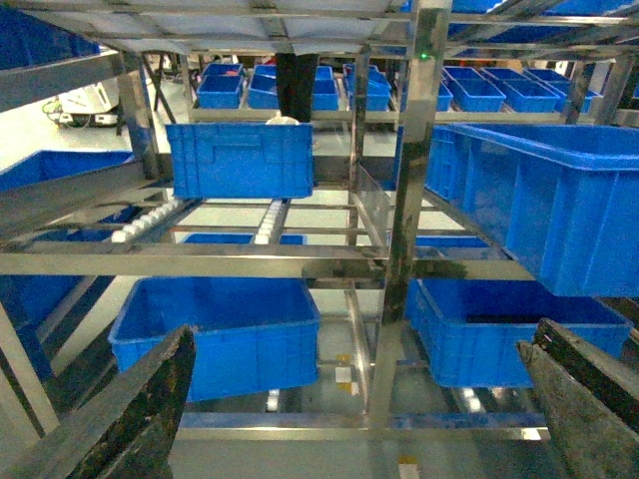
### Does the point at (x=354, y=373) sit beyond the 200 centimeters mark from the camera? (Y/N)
N.

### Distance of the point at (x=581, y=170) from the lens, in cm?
Roughly 43.3 centimeters.

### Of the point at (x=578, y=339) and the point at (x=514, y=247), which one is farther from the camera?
The point at (x=514, y=247).

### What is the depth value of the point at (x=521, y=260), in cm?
Roughly 57.7 centimeters.

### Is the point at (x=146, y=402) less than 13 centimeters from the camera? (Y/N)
Y.

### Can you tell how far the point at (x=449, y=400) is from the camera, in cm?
Roughly 107.0 centimeters.

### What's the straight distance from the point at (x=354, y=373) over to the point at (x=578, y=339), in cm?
Roughly 125.3 centimeters.

